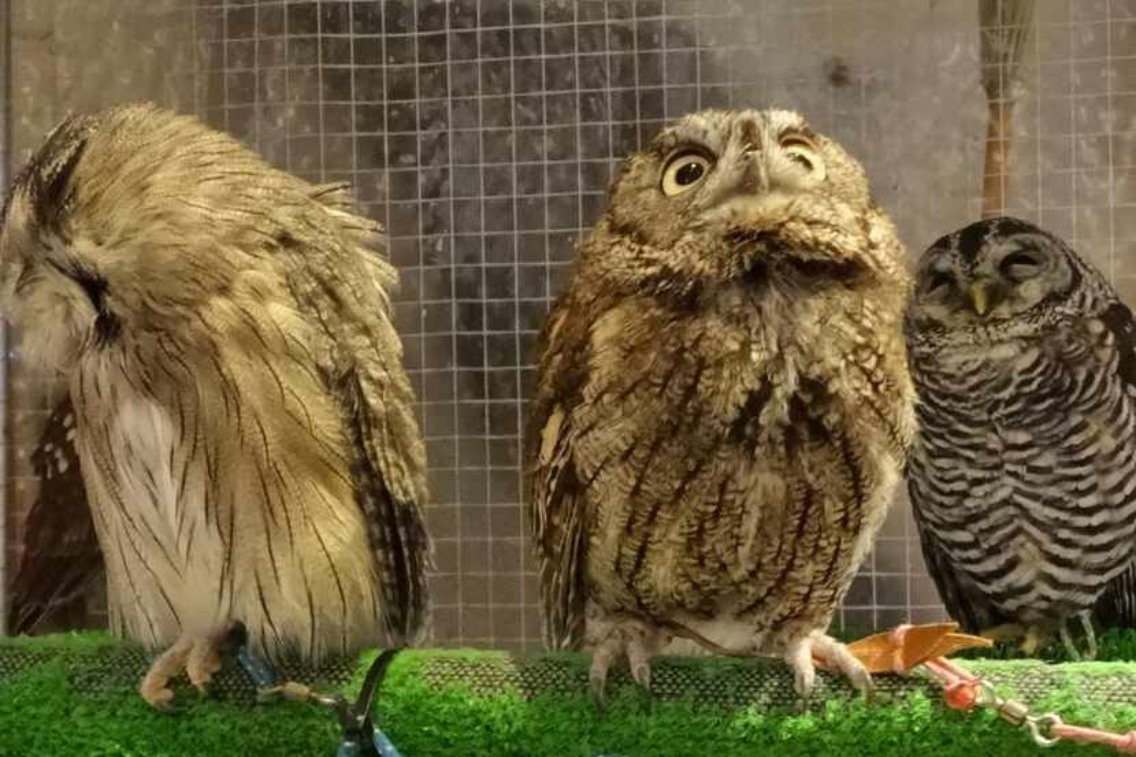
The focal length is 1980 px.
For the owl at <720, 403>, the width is 0.14 meters.
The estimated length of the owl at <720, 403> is 0.21 meters.
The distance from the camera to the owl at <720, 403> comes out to 0.70 meters.
